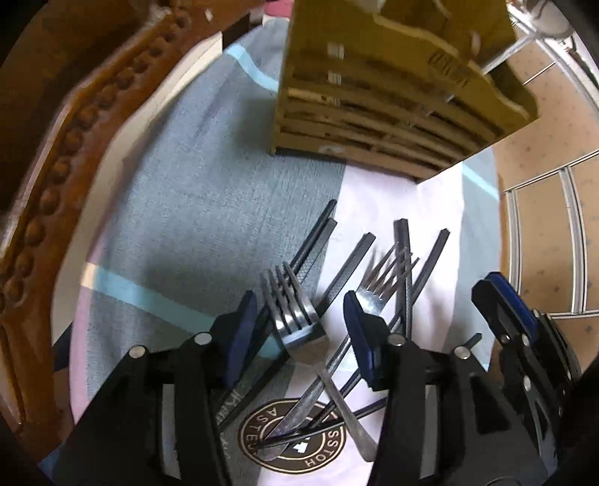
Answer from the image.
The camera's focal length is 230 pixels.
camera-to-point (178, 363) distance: 0.061 metres.
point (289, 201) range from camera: 0.162 metres.
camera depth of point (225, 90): 0.155 metres.
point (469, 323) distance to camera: 0.170 metres.
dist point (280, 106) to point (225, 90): 0.084 metres.
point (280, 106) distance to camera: 0.111 metres.
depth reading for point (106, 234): 0.109 metres.
